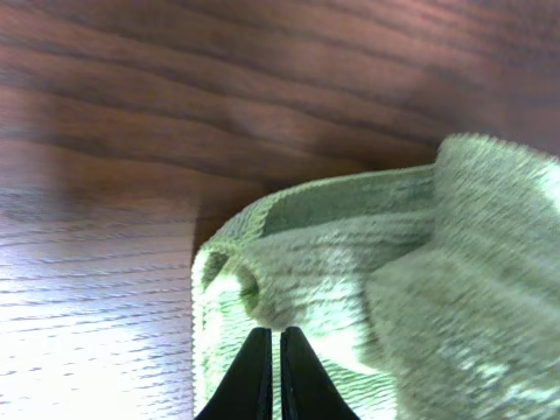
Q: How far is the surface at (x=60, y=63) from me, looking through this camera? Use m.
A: 0.102 metres
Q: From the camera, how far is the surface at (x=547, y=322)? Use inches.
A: 3.6 inches
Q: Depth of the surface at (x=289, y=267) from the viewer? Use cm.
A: 11.2 centimetres
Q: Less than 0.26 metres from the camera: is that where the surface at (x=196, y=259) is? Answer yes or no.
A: yes
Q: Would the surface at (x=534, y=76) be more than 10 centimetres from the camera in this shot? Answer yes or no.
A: yes
